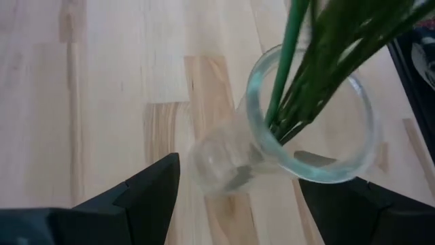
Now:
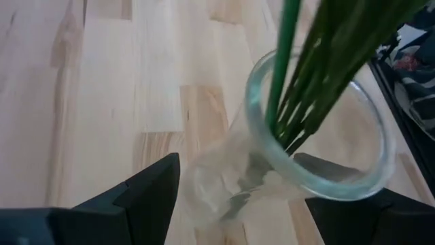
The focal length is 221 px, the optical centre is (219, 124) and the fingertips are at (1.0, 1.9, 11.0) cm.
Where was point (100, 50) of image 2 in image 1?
[105, 22]
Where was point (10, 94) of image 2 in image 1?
[26, 72]
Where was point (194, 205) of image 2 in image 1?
[203, 173]
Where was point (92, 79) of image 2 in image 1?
[99, 53]
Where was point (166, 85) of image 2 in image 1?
[170, 56]
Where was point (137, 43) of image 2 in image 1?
[140, 13]
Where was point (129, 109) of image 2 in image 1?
[137, 80]
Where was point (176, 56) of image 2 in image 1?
[179, 27]
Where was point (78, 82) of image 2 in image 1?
[87, 57]
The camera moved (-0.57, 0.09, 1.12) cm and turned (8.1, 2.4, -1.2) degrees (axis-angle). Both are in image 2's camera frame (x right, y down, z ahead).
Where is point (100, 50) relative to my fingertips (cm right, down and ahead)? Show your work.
Same point in image 1: (105, 22)
Lens distortion: small
With the camera's turn undone = (105, 22) rotated by (-8.1, -2.4, 1.2) degrees = (101, 54)
Disparity in y = 54 - 50 = 4 px, too small to triangulate
Estimated depth ~ 23.4 cm
Right of the camera = (x - centre x) * depth / focal length = (100 - 219) * 23.4 / 221 = -12.6 cm
Down from the camera = (y - centre y) * depth / focal length = (50 - 124) * 23.4 / 221 = -7.8 cm
Offset = (right, down, depth) - fingertips = (-12.6, -7.8, 23.4) - (1.0, 1.9, 11.0) = (-13.6, -9.7, 12.4) cm
Between the fingers? no
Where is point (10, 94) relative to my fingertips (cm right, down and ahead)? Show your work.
Same point in image 1: (26, 72)
Lens distortion: small
With the camera's turn undone = (26, 72) rotated by (-8.1, -2.4, 1.2) degrees = (15, 99)
Disparity in x = 15 - 10 = 5 px, too small to triangulate
Estimated depth ~ 18.6 cm
Right of the camera ~ -17.8 cm
Down from the camera ~ -2.5 cm
Offset = (right, down, depth) - fingertips = (-17.8, -2.5, 18.6) - (1.0, 1.9, 11.0) = (-18.8, -4.4, 7.6) cm
Between the fingers? no
